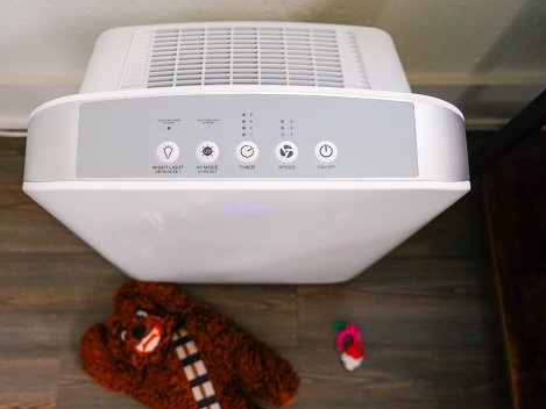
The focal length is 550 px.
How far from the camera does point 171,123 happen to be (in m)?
0.52

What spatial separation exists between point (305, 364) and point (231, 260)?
1.00 feet

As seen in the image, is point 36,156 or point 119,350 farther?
point 119,350

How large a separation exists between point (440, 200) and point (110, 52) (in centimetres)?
41

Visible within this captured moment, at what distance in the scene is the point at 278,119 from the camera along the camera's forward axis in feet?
1.71

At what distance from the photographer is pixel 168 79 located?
0.58 metres

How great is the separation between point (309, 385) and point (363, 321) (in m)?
0.16

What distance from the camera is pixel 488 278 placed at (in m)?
1.10

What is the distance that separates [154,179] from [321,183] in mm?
159

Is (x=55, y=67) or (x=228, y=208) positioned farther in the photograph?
(x=55, y=67)

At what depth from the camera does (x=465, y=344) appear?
1.05 meters

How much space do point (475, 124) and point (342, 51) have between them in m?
0.63

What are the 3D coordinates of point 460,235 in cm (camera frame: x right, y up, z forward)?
(37, -6, 112)

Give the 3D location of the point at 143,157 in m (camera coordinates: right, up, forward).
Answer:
(-0.12, 0.05, 0.52)

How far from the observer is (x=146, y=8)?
0.77 m

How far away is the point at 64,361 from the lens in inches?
39.4

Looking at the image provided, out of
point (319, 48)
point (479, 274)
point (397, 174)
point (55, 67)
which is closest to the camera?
point (397, 174)

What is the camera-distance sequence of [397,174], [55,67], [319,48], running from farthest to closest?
[55,67], [319,48], [397,174]

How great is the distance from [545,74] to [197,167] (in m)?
0.78

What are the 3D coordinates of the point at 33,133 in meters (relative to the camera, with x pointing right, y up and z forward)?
(-0.24, 0.07, 0.54)

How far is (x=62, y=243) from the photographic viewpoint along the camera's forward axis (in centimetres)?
106

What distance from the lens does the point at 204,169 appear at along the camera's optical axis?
0.51 m

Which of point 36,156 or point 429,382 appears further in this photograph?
point 429,382
